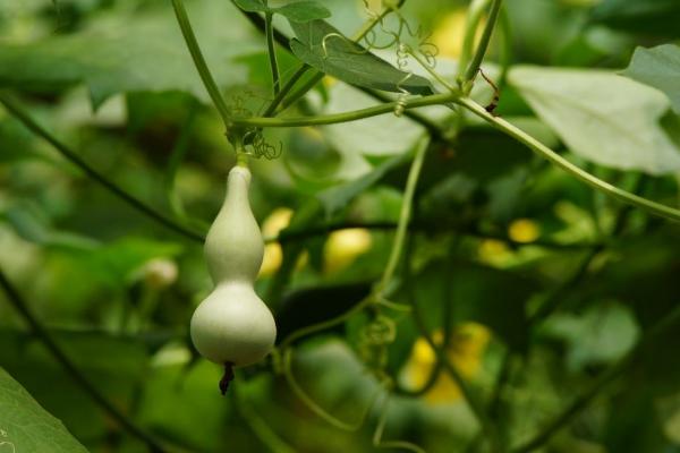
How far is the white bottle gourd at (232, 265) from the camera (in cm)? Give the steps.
Edges: (231, 167), (260, 361)
Actual size ~ 8.9 cm
Size in pixels = sqrt((260 - 231)**2 + (361 - 167)**2) = 196 px
Focal length ~ 2240 px
Depth = focal length * actual size / size in pixels = 2240 * 8.9 / 196 = 101.7 cm
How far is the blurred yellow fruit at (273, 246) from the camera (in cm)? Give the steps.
Edges: (280, 207), (264, 277)
Actual size ~ 6.7 cm
Size in pixels = sqrt((280 - 264)**2 + (277 - 207)**2) = 72 px
Depth = focal length * actual size / size in pixels = 2240 * 6.7 / 72 = 208.4 cm
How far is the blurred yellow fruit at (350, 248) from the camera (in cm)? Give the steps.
Edges: (322, 269), (370, 233)
Actual size ~ 6.0 cm
Size in pixels = sqrt((370 - 322)**2 + (269 - 233)**2) = 60 px
Depth = focal length * actual size / size in pixels = 2240 * 6.0 / 60 = 224.0 cm
